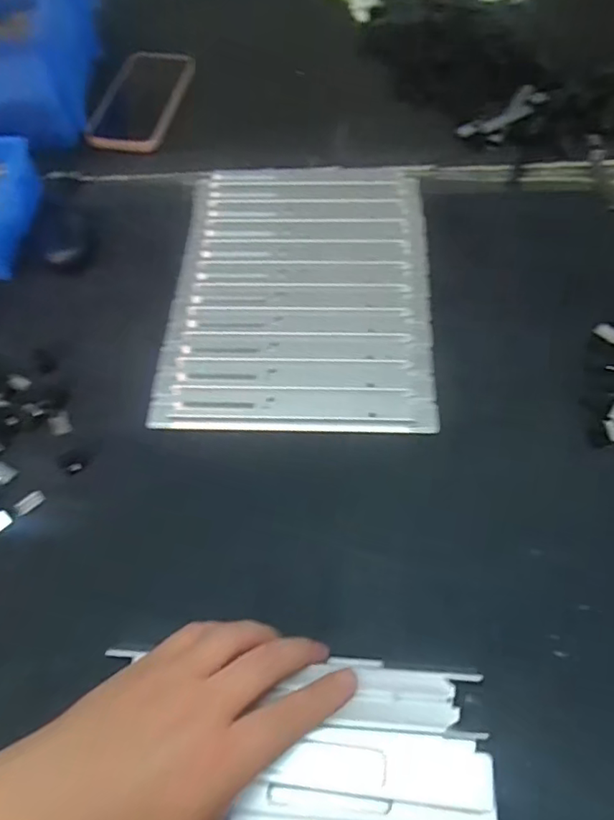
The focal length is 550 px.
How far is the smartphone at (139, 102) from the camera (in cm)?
61.3
